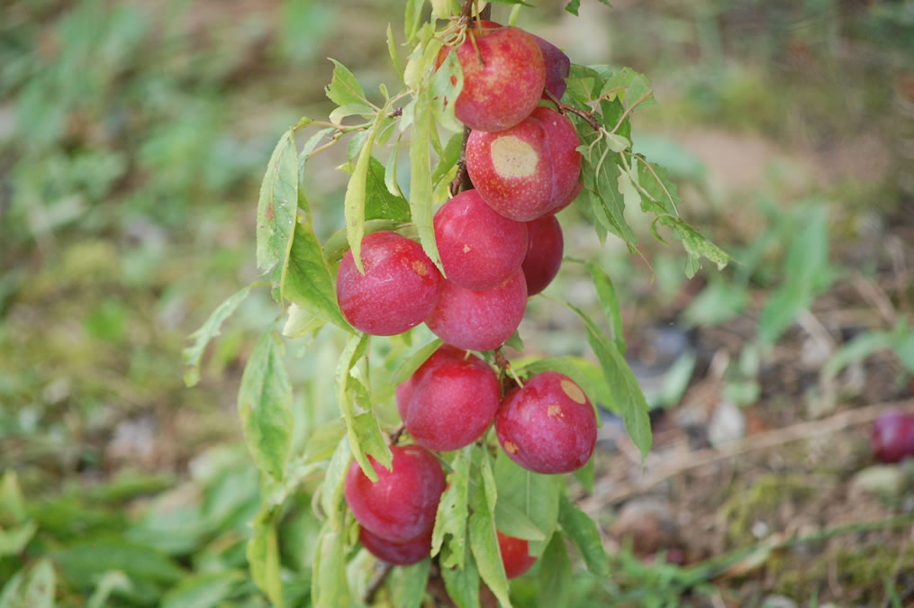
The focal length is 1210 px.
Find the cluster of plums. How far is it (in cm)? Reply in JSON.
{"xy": [474, 295], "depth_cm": 49.6}
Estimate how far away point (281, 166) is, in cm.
48.1
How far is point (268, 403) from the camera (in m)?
0.541
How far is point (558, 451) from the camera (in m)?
0.513
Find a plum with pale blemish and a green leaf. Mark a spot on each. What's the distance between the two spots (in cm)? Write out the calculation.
Plum with pale blemish: pixel (527, 166), depth ≈ 46.7 cm
Green leaf: pixel (422, 179), depth ≈ 46.2 cm
Difference in the image plane ≈ 4.1 cm
Depth difference = 46.7 − 46.2 = 0.5 cm
Straight-line distance = √(difference in the image plane² + depth difference²) = √(4.1² + 0.5²) = 4.1 cm
